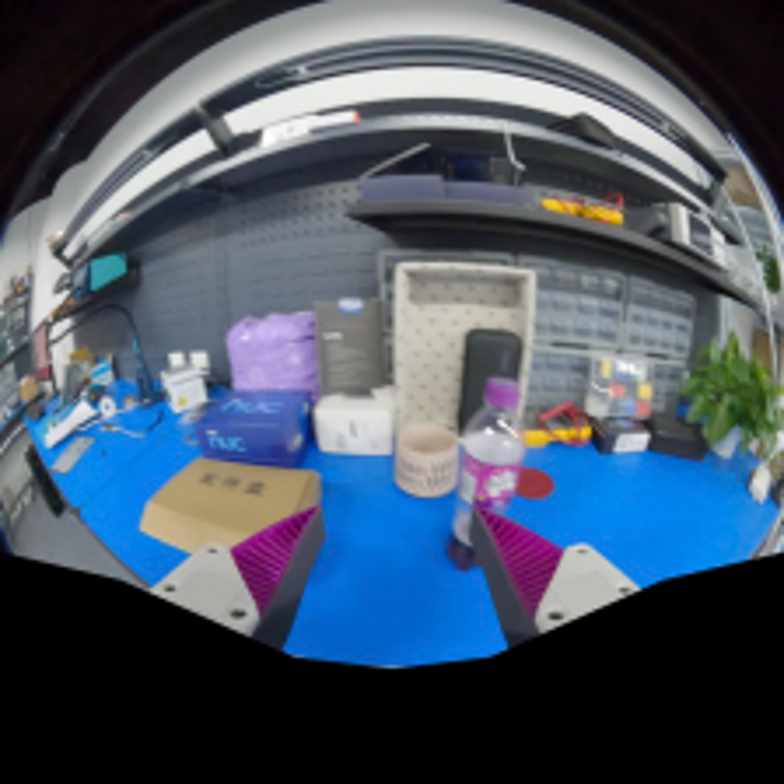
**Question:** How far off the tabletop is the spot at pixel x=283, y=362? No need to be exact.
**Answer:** Its height is 160 millimetres.

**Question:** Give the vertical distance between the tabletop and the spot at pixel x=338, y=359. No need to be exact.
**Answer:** It's 167 millimetres up.

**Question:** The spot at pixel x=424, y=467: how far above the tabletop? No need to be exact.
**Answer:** Its height is 68 millimetres.

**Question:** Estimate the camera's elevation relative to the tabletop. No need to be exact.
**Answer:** It's 336 millimetres up.

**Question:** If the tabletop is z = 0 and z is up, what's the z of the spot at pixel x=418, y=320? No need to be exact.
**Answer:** It's 239 millimetres up.

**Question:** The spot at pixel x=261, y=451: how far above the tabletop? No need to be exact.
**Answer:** Its height is 59 millimetres.

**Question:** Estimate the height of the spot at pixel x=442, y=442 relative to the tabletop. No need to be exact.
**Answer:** Its height is 62 millimetres.

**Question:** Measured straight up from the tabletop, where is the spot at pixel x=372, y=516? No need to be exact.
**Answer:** Its height is 0 millimetres.

